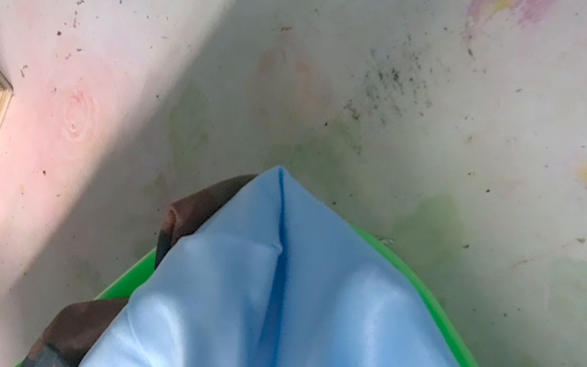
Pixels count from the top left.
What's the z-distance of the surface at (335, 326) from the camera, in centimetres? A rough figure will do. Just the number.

13

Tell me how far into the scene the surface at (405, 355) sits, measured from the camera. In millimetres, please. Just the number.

127

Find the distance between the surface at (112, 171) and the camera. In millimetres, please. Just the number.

291

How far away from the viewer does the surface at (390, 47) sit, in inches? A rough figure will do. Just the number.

9

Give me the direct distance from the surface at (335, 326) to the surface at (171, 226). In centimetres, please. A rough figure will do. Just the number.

6

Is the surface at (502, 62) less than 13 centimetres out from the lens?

No

